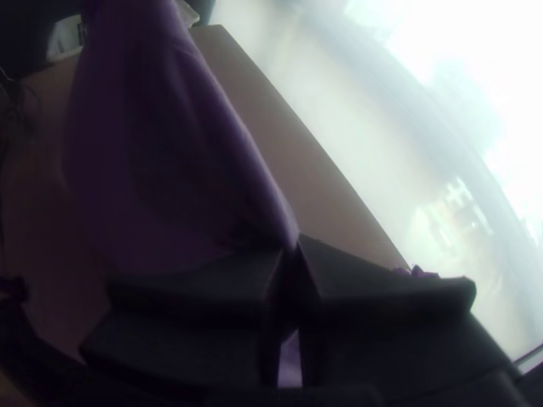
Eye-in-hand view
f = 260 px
Input: Estimate the real-world distance between the spot at pixel <421, 62> and the spot at pixel <321, 96>. Answer in centimetres. Roughly is fine. Tell me briefly.
Output: Straight line: 33 cm.
Input: Work out how much farther the spot at pixel <321, 96> lies from the camera than the spot at pixel <357, 41> does. Answer in centimetres. Roughly is fine. Tell me briefly.
Output: By about 17 cm.
Input: Depth reading at the spot at pixel <421, 62>? Answer in centimetres. Roughly is fine. Tell me briefly.
Output: That's 45 cm.
Input: Relative to the camera, is the spot at pixel <398, 65> nearer than the spot at pixel <374, 84>? True or false?
Output: true
Input: How far back from the lens is the spot at pixel <480, 126>? Answer in centimetres. Roughly is fine. Tell me briefly.
Output: Depth: 40 cm.
Input: need distance the spot at pixel <374, 84> to the spot at pixel <302, 167>
Answer in centimetres. Roughly is fine. Tell me briefly.
Output: Close to 29 cm.
Input: Find the distance between the spot at pixel <357, 41> and the spot at pixel <398, 65>. Answer in centimetres. Roughly is fine. Tell me briefly.
Output: Around 13 cm.
